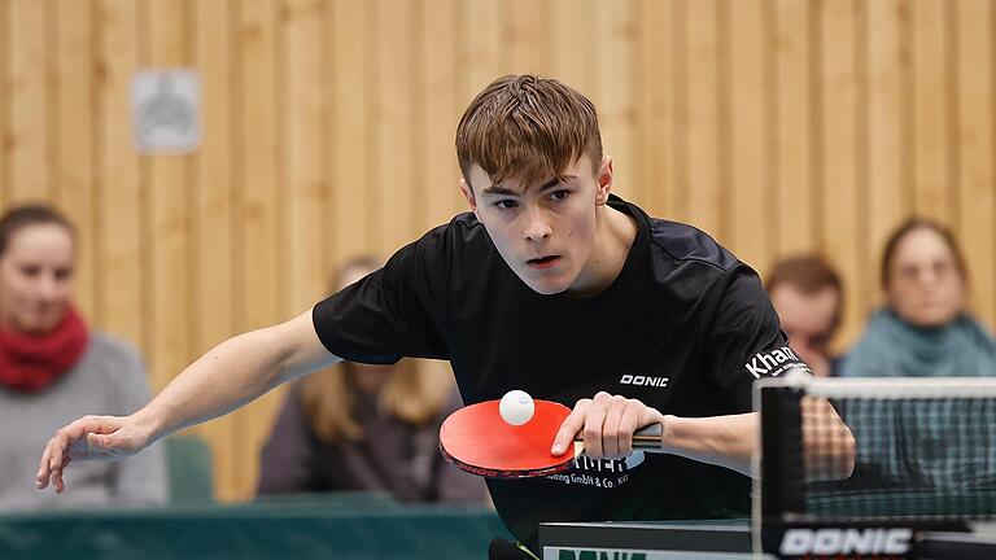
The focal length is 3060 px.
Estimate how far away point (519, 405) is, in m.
5.37
